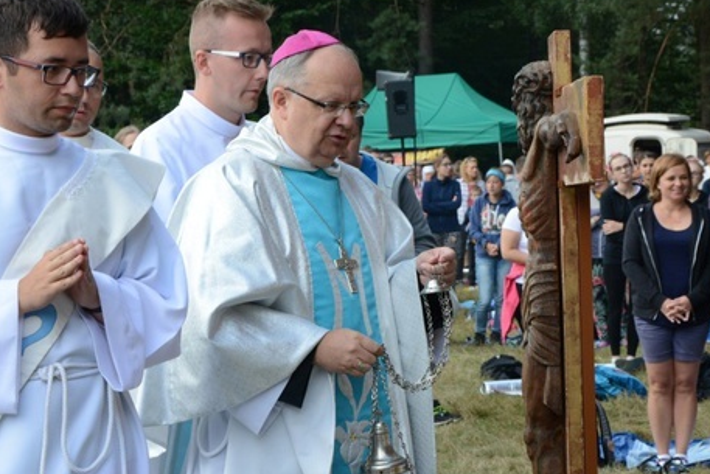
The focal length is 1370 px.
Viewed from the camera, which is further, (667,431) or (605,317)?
(605,317)

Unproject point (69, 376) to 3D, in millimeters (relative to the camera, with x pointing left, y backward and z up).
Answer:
(669, -3232, -327)

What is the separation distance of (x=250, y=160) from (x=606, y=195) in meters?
8.36

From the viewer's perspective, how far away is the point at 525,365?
13.5 feet

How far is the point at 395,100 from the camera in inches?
492

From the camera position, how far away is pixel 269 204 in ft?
12.7

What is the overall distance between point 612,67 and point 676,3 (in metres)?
2.93

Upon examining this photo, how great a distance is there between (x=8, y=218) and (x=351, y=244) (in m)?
1.10

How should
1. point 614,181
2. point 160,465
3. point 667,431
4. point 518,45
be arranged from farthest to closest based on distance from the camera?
1. point 518,45
2. point 614,181
3. point 667,431
4. point 160,465

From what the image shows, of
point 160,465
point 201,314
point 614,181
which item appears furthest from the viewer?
point 614,181

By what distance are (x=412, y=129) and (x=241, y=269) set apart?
9.02 metres

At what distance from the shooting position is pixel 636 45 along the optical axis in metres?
28.4

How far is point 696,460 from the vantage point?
8052 mm

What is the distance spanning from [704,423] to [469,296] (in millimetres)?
9877

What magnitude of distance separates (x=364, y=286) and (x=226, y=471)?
2.17 ft

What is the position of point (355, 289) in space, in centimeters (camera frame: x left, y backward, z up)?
(0, -393, -15)

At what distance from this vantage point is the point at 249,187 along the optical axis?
3837 mm

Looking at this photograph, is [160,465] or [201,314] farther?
[160,465]

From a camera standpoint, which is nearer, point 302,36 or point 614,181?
point 302,36

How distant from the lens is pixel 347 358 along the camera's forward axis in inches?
140

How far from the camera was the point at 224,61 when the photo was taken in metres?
4.92

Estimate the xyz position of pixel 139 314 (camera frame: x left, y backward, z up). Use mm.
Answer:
(516, -3300, -186)

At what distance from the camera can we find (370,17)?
31.1m
